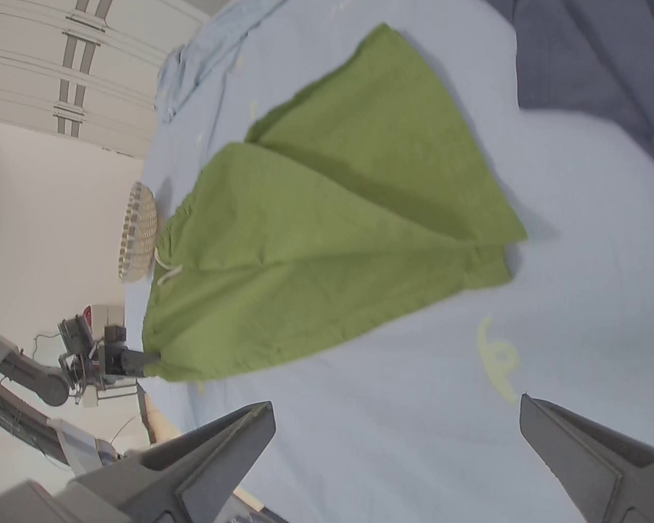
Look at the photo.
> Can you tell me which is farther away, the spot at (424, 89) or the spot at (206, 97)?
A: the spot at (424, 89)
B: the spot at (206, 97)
B
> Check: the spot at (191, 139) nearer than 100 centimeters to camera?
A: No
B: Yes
B
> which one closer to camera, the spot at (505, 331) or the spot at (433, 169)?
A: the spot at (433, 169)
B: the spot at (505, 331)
B
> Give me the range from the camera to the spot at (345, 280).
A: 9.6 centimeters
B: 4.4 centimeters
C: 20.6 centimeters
C
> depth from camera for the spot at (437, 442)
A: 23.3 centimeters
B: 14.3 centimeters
B
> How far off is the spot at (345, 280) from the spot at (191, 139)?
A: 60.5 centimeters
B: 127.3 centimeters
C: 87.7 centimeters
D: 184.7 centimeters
A
